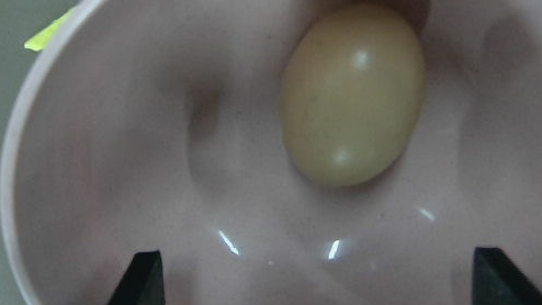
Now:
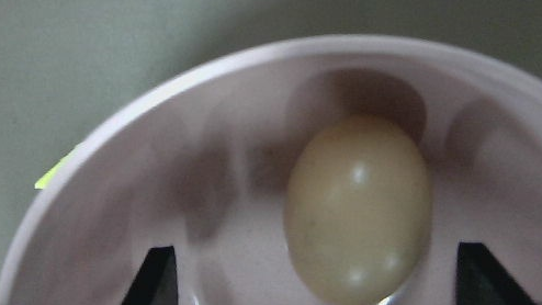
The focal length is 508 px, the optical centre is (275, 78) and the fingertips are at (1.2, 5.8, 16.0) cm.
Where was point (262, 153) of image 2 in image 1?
[261, 36]
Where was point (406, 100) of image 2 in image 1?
out of view
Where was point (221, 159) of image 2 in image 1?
[220, 38]
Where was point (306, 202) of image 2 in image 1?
[310, 79]
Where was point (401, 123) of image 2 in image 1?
[404, 14]
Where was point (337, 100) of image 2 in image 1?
out of view
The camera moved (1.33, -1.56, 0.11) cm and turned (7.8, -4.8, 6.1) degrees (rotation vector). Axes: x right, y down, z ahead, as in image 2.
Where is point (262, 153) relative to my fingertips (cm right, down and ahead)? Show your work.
Same point in image 1: (261, 36)
Lens distortion: small
With the camera's turn undone = (261, 36) rotated by (-7.8, 4.8, -6.1) degrees = (303, 105)
Disparity in y = 105 - 153 = -48 px
Pixels from centre = 105 - 78 = 27 px
Depth = (focal length × move down - pixels from centre × move ahead) / disparity = (508 × (-1.56) - 27 × 0.11) / (-48) = (-792.48 - 2.97) / (-48) = -795.45 / (-48) = 16.6 cm
Right of the camera = (x - centre x) × depth / focal length = (262 - 275) × 16.6 / 508 = -0.4 cm
Down from the camera = (y - centre y) × depth / focal length = (153 - 78) × 16.6 / 508 = 2.5 cm
From the fingertips = (right, down, depth) - fingertips = (-0.4, 2.5, 16.6) - (1.2, 5.8, 16.0) = (-1.6, -3.3, 0.6) cm
Between the fingers? no
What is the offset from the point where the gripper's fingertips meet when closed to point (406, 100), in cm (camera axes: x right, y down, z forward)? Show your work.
Same point in image 1: out of view, so can't triangulate
Depth by eye ≈ 15.1 cm
Right of the camera = (x - centre x) × depth / focal length = (406 - 275) × 15.1 / 508 = 3.9 cm
Down from the camera = (y - centre y) × depth / focal length = (100 - 78) × 15.1 / 508 = 0.7 cm
From the fingertips = (right, down, depth) - fingertips = (3.9, 0.7, 15.1) - (1.2, 5.8, 16.0) = (2.7, -5.1, -0.9) cm
Between the fingers? no
